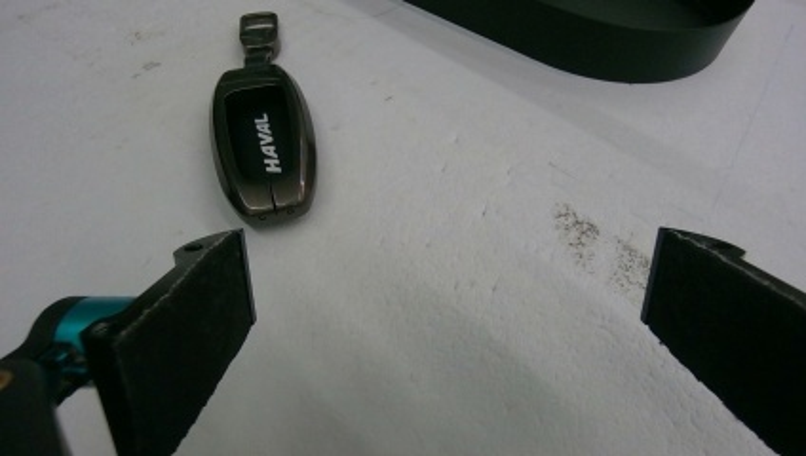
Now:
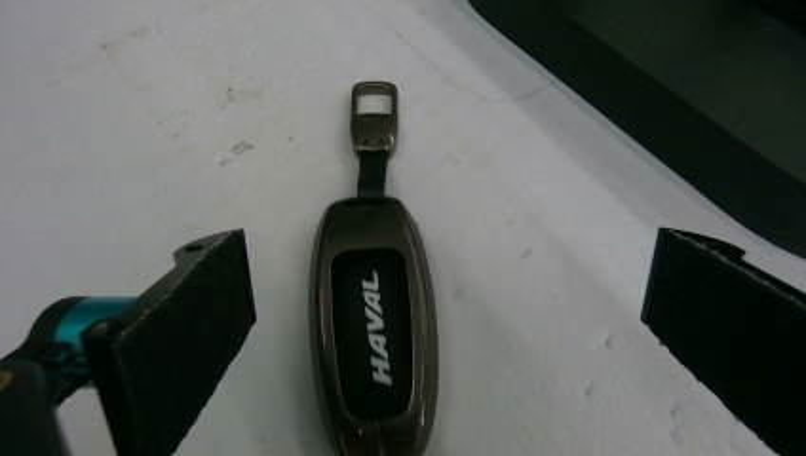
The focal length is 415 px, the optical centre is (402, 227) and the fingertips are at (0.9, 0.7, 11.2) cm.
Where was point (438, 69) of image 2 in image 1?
[310, 5]
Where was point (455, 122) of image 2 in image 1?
[326, 33]
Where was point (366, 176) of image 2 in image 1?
[252, 56]
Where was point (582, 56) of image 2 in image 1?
out of view
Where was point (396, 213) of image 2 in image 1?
[276, 69]
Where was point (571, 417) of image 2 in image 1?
[431, 183]
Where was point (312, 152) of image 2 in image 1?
[211, 62]
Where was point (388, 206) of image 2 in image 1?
[271, 67]
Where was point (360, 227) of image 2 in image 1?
[247, 77]
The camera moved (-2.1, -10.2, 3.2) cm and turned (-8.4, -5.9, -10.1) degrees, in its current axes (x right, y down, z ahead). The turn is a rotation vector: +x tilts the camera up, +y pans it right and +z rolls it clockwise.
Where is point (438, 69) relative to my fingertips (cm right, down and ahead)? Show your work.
Same point in image 1: (310, 5)
Lens distortion: small
Corrected for the turn = (310, 5) rotated by (8.4, 5.9, 10.1) degrees = (396, -87)
Parallax in y = -87 - 69 = -156 px
Pixels from centre = -87 - 227 = -314 px
Depth = (focal length · move down - pixels from centre · move ahead) / parallax = (415 · (-10.2) - (-314) · 3.2) / (-156) = (-4233 - (-1004.8)) / (-156) = -3228.2 / (-156) = 20.7 cm
Right of the camera = (x - centre x) · depth / focal length = (438 - 402) · 20.7 / 415 = 1.8 cm
Down from the camera = (y - centre y) · depth / focal length = (69 - 227) · 20.7 / 415 = -7.9 cm
Offset = (right, down, depth) - fingertips = (1.8, -7.9, 20.7) - (0.9, 0.7, 11.2) = (0.9, -8.6, 9.5) cm
Is that point where the fingertips would close? no
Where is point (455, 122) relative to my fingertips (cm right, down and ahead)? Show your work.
Same point in image 1: (326, 33)
Lens distortion: small
Corrected for the turn = (326, 33) rotated by (8.4, 5.9, 10.1) degrees = (408, -52)
Parallax in y = -52 - 122 = -174 px
Pixels from centre = -52 - 227 = -279 px
Depth = (focal length · move down - pixels from centre · move ahead) / parallax = (415 · (-10.2) - (-279) · 3.2) / (-174) = (-4233 - (-892.8)) / (-174) = -3340.2 / (-174) = 19.2 cm
Right of the camera = (x - centre x) · depth / focal length = (455 - 402) · 19.2 / 415 = 2.5 cm
Down from the camera = (y - centre y) · depth / focal length = (122 - 227) · 19.2 / 415 = -4.9 cm
Offset = (right, down, depth) - fingertips = (2.5, -4.9, 19.2) - (0.9, 0.7, 11.2) = (1.6, -5.6, 8.0) cm
Is that point where the fingertips would close? no
